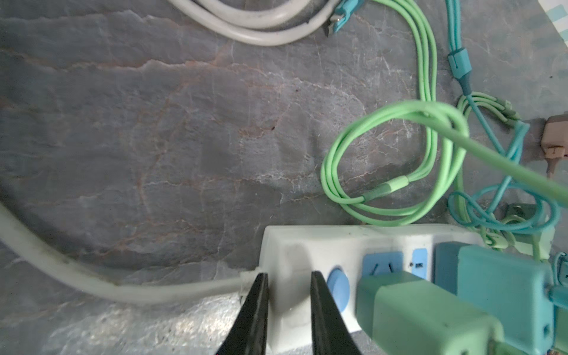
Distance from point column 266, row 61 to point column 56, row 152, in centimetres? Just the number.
10.8

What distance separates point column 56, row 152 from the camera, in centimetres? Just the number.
8.4

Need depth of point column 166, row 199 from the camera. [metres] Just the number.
0.100

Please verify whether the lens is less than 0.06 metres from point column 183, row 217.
no

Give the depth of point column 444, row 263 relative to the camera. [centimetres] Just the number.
13.2

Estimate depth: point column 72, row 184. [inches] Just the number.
3.4

